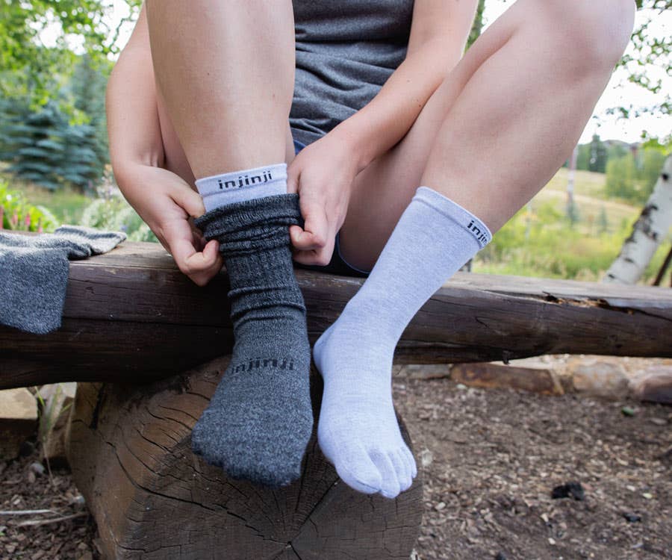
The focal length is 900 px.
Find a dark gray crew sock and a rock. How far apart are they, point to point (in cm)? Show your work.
Dark gray crew sock: at (260, 351), depth ≈ 89.0 cm
Rock: at (510, 376), depth ≈ 209.5 cm
Offset in the image plane ≈ 50.2 cm
Depth offset = 209.5 - 89.0 = 120.5 cm
Straight-line distance = √(offset in the image plane² + depth offset²) = √(50.2² + 120.5²) = 130.5 cm
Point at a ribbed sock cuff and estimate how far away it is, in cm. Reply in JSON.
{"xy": [455, 213], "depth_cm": 95.5}
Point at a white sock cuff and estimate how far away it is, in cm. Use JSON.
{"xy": [243, 185], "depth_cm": 91.0}
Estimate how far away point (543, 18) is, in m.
0.950
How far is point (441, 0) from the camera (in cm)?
113.9
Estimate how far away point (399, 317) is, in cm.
96.6
